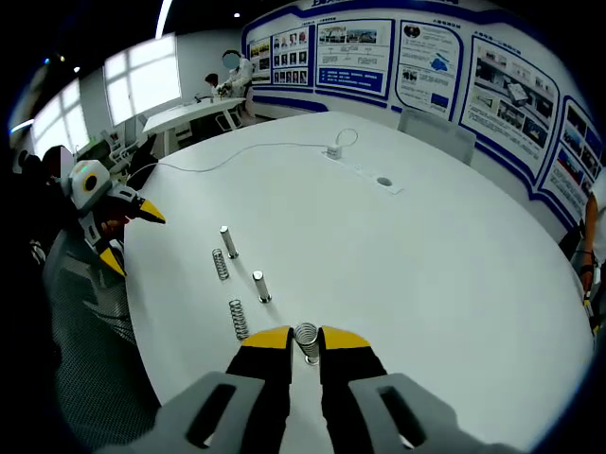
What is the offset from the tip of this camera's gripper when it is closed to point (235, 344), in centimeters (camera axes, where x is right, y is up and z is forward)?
(-9.0, -7.2, 7.7)

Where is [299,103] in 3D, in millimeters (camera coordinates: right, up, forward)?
(-117, 2175, 2822)

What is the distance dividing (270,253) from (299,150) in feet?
1.31

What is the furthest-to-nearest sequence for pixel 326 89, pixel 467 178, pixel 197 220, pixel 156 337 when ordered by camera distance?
1. pixel 326 89
2. pixel 467 178
3. pixel 197 220
4. pixel 156 337

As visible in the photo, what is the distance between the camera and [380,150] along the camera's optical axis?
618 millimetres

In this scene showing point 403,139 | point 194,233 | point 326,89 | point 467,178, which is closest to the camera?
point 194,233

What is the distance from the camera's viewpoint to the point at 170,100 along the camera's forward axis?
280.2 centimetres

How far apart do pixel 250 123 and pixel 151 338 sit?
112.46 inches

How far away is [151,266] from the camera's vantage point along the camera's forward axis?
0.27 meters

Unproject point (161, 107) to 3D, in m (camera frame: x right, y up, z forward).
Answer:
(-3.096, 2.699, 2.748)

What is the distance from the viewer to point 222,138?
0.69 meters

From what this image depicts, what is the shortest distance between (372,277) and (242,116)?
2.77 metres

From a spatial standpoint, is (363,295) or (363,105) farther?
(363,105)

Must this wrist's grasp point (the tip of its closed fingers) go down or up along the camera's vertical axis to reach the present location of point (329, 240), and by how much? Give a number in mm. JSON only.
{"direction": "up", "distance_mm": 50}

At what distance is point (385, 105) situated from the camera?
5.946 ft

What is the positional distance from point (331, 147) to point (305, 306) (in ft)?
1.43

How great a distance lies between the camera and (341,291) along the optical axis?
259 millimetres

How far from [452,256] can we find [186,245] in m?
0.49

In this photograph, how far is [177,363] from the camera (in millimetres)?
171

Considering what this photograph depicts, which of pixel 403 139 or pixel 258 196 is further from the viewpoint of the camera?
pixel 403 139

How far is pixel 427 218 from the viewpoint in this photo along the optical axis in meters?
0.37

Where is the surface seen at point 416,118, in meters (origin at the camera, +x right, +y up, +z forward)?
(0.564, 0.594, 0.791)

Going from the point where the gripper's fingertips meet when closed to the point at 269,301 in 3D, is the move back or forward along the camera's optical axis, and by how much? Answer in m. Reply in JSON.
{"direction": "forward", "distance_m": 0.120}

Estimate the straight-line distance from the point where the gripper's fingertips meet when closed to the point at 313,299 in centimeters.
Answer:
12.8

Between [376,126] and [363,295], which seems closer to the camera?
[363,295]

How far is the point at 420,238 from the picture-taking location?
13.03 inches

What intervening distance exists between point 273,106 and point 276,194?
3.91 m
